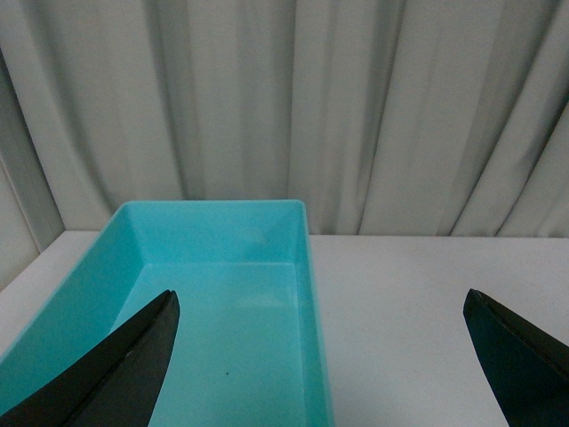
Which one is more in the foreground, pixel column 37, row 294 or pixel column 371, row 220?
pixel column 37, row 294
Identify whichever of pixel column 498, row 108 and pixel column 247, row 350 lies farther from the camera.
pixel column 498, row 108
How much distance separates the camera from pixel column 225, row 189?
54.1 centimeters
